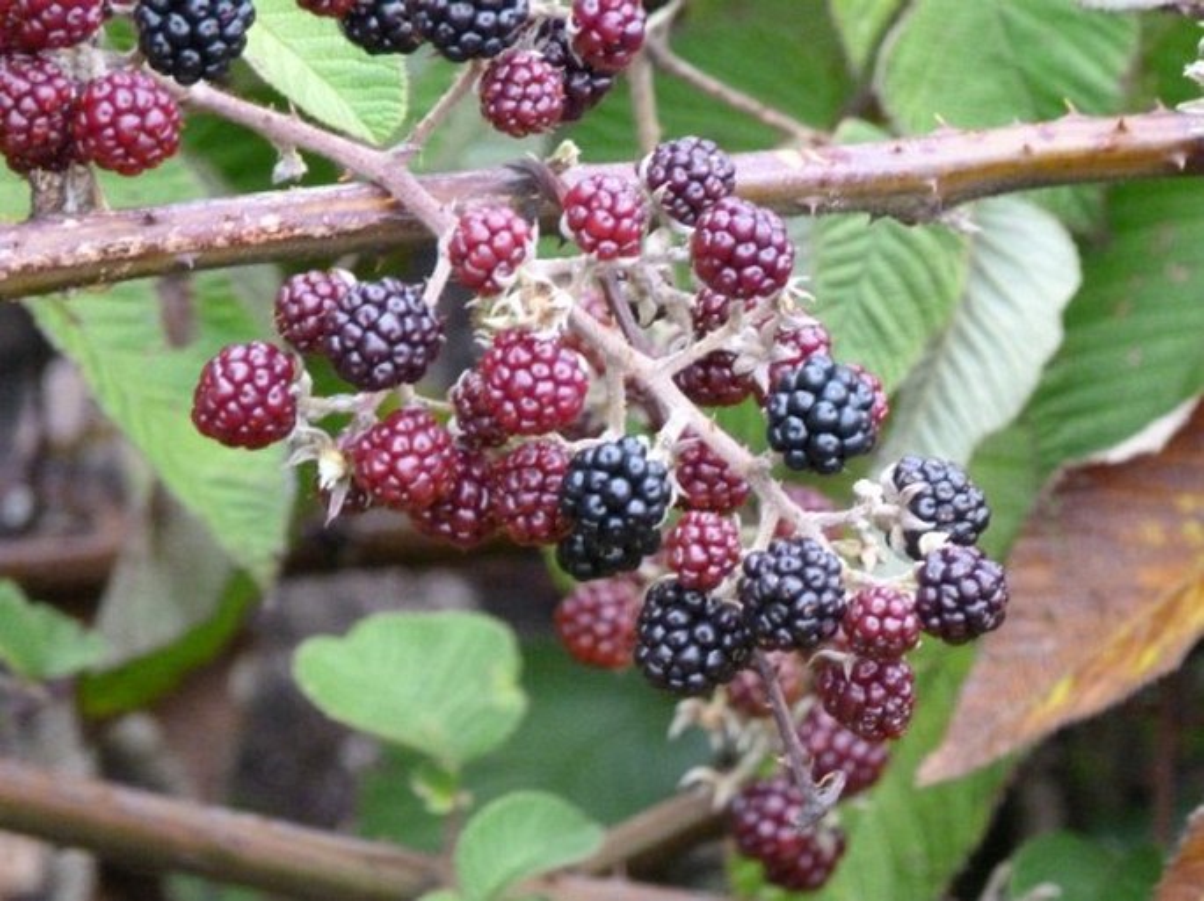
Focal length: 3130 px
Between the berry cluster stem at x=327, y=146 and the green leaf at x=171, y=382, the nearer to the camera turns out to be the berry cluster stem.
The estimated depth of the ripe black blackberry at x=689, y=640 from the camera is 17 inches.
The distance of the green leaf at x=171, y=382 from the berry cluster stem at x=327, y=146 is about 6 inches.
